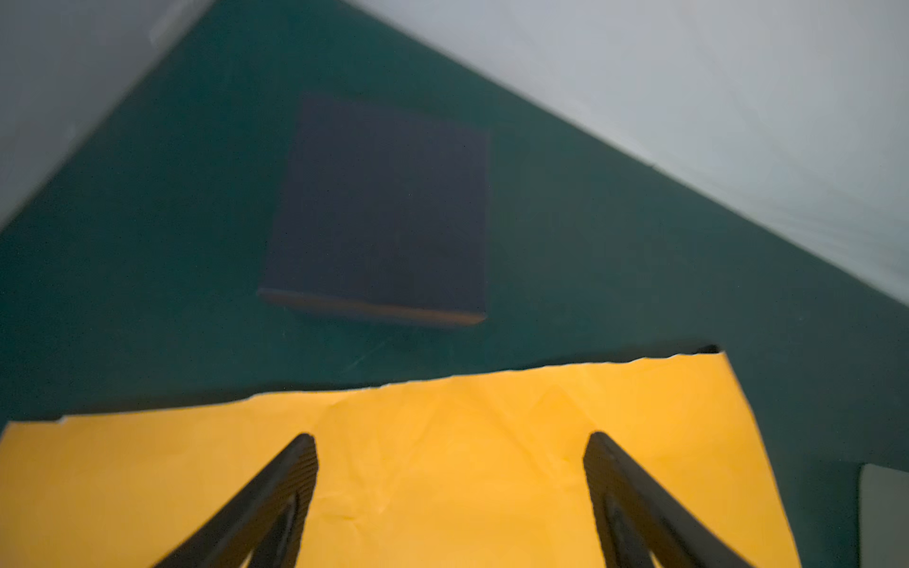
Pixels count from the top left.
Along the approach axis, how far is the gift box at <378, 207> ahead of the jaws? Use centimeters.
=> 13.8 cm.
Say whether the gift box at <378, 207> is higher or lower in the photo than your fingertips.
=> Higher.
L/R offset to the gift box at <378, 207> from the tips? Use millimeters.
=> 46 mm to the left.
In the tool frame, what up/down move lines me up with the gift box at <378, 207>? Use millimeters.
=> 34 mm up.
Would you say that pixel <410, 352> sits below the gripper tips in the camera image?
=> No.
